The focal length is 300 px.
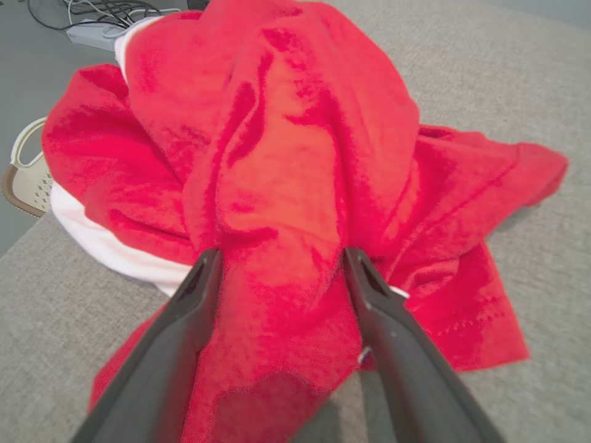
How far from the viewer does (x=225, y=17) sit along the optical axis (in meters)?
0.145

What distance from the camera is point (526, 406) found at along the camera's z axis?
3.21 inches

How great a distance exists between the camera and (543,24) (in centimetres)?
21.1

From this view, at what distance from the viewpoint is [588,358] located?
8.7cm

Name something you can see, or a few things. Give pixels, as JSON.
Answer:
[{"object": "crumpled red garment", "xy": [290, 135]}]

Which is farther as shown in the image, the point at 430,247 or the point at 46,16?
the point at 46,16

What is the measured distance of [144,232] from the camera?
119mm

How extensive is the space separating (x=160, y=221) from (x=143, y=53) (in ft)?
0.281

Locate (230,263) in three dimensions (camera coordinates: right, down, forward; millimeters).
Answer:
(-21, 14, 97)

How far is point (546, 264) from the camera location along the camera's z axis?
103 mm

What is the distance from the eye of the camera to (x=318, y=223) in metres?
0.100

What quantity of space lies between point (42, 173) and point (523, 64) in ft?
2.039

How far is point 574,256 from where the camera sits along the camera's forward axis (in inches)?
4.11

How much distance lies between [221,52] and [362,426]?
15.3 cm

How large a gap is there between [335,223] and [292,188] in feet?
0.061

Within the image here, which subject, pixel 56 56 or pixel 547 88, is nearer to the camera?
pixel 547 88

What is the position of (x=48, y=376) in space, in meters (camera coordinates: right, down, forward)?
(-0.088, 0.055, 0.099)

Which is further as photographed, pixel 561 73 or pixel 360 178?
pixel 561 73
